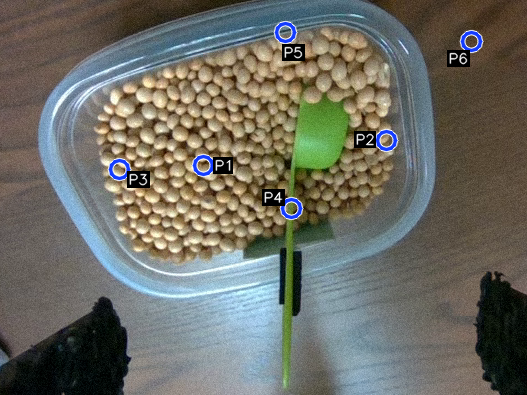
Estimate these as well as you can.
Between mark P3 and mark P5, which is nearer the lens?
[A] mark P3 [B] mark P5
[B]
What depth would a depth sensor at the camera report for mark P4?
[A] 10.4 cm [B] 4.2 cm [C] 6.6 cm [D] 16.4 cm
[D]
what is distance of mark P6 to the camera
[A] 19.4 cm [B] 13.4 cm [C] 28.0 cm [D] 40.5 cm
[A]
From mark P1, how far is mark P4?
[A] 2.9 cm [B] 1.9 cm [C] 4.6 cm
[C]
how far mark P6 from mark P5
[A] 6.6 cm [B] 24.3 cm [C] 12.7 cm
[C]
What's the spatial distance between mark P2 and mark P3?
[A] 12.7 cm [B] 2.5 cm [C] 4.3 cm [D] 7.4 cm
[A]
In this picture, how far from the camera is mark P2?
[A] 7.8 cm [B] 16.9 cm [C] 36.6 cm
[B]
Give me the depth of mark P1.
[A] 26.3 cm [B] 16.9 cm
[B]
